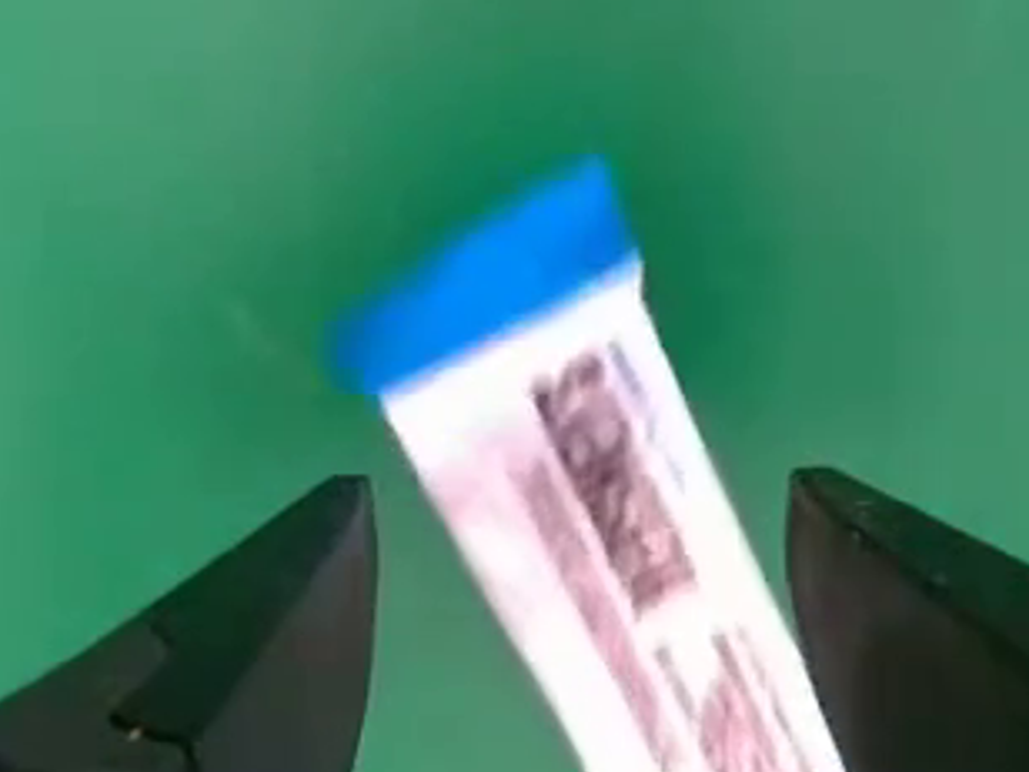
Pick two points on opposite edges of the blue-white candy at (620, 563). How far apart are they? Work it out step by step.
True size ≈ 3.0 cm
Opposite edges: (496, 615), (737, 516)
Size in the image = √((737 - 496)² + (615 - 516)²) = 261 px
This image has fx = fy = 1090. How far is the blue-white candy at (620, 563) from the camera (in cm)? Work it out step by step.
Distance from the camera = focal length × true size / size in the image = 1090 × 3.0 / 261 = 12.5 cm
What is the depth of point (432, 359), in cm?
11.8
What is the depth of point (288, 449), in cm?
12.7
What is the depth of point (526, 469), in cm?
12.0
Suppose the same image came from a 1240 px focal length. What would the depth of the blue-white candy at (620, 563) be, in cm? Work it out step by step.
Distance from the camera = focal length × true size / size in the image = 1240 × 3.0 / 261 = 14.3 cm
